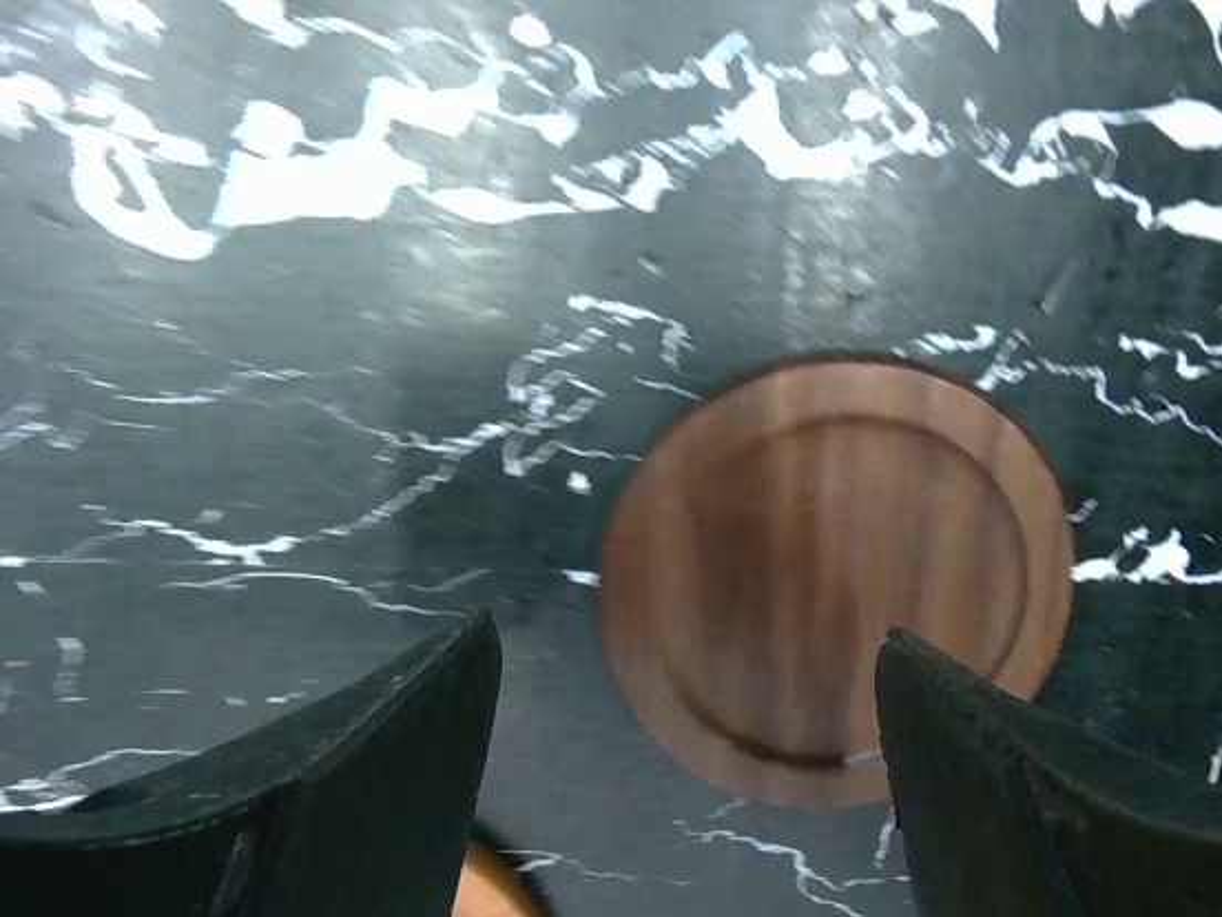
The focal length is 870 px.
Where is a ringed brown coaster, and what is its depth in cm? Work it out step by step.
Pixel: (837, 499)
Edges: (633, 712), (1028, 437)
Size in pixels = sqrt((1028 - 633)^2 + (712 - 437)^2) = 481 px
Real size ≈ 8.9 cm
Depth = focal length * real size / size in pixels = 870 * 8.9 / 481 = 16.1 cm
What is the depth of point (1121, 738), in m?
0.18
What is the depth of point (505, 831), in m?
0.18
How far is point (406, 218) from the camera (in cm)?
14.0
